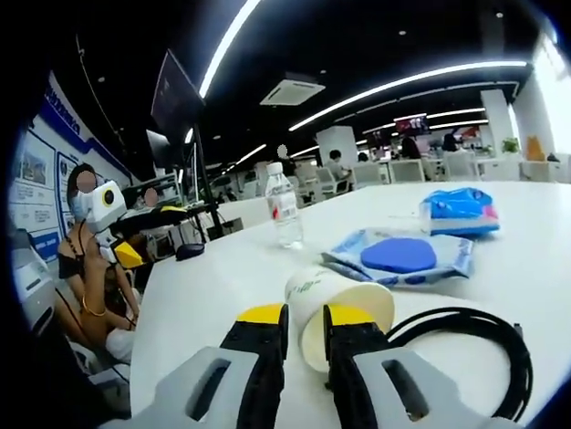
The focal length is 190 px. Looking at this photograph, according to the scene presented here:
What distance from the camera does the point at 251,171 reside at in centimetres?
516.0

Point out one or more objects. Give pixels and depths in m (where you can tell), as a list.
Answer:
- white table (221, 288): 0.296 m
- paper cup (314, 290): 0.121 m
- looped black cable (476, 348)

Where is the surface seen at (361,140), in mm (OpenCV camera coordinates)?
(1936, -1946, 4479)

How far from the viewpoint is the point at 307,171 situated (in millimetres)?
4803

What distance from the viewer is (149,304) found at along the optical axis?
27.0 centimetres

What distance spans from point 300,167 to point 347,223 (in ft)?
14.992

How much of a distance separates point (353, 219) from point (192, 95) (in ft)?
2.492

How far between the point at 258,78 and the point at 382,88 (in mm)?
2395

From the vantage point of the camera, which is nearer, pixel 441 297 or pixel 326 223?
pixel 441 297

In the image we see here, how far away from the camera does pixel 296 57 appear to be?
86.48 inches

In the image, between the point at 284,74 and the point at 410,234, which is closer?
the point at 410,234

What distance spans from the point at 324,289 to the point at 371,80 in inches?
163.71

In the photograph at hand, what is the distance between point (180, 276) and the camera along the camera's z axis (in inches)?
15.33

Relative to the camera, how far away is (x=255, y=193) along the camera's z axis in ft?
9.081

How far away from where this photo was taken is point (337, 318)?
0.084 meters

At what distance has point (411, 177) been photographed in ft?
6.600

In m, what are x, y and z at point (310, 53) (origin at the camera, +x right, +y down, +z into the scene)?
(0.297, -2.378, 2.102)

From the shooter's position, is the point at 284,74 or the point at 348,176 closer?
the point at 284,74
